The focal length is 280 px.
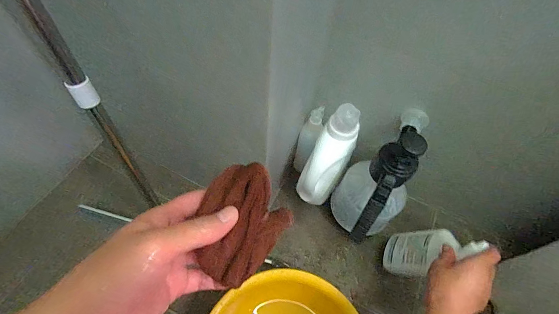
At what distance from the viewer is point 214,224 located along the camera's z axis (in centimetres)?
20.3

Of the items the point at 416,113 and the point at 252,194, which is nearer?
the point at 252,194

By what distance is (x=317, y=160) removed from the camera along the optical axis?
562 mm

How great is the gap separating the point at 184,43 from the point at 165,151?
0.187 meters

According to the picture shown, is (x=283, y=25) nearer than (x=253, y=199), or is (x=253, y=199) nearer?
(x=253, y=199)

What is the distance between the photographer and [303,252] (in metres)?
0.687

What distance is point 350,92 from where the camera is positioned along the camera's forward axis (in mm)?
624

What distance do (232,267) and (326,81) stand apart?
47.3 cm

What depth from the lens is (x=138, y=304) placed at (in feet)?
0.587

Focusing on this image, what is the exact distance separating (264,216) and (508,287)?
25.72 inches

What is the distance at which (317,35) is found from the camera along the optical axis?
55.9cm

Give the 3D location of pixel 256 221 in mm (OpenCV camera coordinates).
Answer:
(-19, 54, 234)

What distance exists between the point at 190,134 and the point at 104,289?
38.4 cm

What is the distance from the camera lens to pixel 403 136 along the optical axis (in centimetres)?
53.6

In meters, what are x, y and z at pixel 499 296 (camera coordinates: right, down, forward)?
(0.483, 0.306, 0.617)

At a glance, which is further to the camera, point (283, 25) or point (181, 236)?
point (283, 25)

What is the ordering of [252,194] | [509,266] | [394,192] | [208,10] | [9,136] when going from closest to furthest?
[252,194], [9,136], [208,10], [394,192], [509,266]

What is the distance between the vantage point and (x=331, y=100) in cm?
62.3

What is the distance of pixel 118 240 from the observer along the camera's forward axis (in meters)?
0.182

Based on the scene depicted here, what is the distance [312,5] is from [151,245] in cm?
50.9

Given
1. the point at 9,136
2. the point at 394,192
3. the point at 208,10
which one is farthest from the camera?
the point at 394,192

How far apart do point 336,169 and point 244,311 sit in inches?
13.65

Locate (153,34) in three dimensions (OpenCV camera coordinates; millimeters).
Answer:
(-188, -184, 421)
